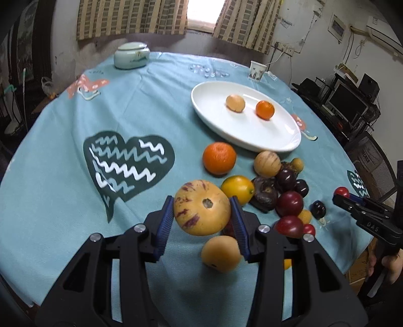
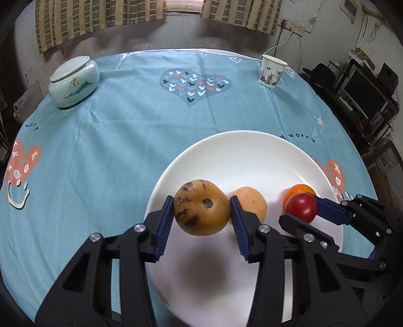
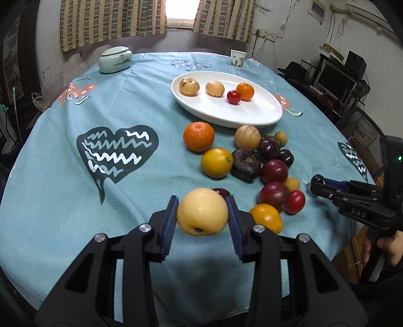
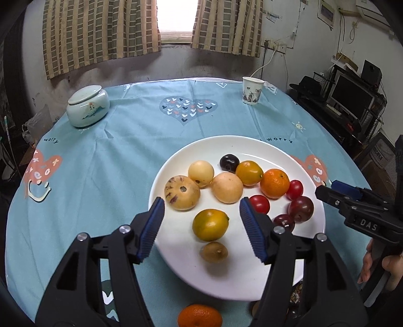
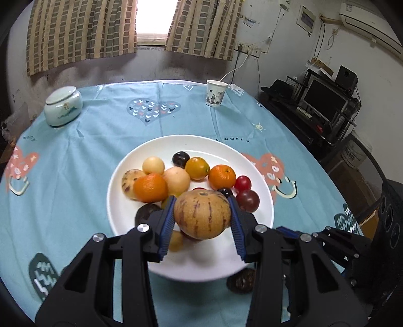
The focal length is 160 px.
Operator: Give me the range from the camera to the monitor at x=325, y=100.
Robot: 1011 mm
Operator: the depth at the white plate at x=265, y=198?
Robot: 242 mm
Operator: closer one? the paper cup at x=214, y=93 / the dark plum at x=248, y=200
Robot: the dark plum
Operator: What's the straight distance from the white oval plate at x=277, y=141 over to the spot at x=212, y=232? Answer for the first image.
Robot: 263 mm
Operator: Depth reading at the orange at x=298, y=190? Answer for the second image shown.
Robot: 156 mm
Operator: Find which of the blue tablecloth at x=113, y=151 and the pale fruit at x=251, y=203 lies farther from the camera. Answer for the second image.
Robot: the blue tablecloth
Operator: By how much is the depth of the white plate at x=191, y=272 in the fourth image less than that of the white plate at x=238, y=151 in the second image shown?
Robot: 67 mm
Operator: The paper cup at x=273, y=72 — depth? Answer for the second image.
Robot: 323 mm
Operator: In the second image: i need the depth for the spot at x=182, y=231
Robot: 146 mm
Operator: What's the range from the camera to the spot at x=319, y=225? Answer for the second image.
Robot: 160 mm
